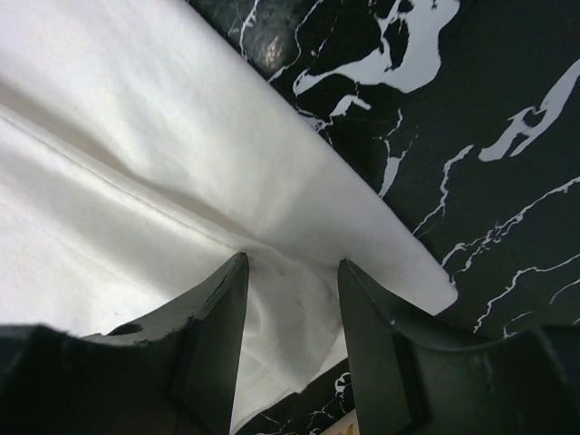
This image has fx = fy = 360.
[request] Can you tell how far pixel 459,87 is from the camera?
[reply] It's about 4.8 inches away.
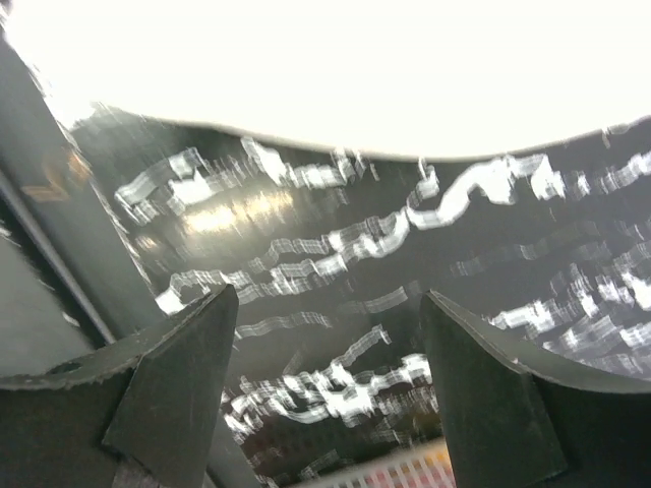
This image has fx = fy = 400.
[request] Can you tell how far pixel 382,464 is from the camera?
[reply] It's about 13.4 inches away.
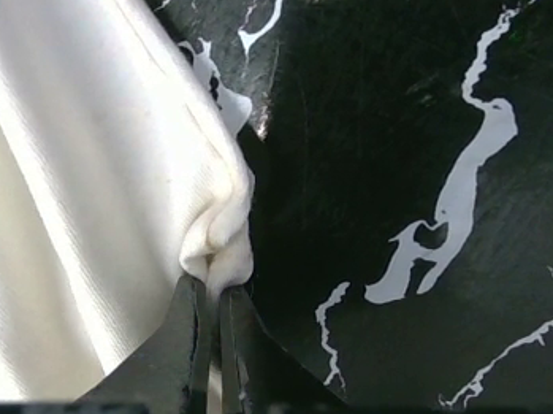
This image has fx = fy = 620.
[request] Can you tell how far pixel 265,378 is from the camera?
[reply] It's about 3.4 inches away.
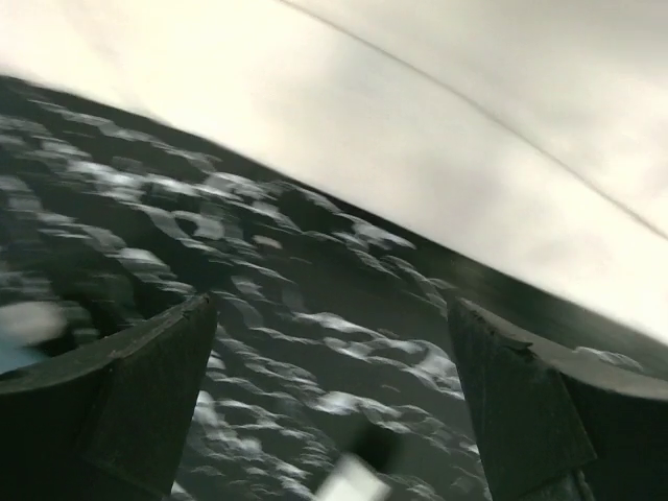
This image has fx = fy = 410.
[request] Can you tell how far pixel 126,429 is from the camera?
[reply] It's about 3.4 inches away.
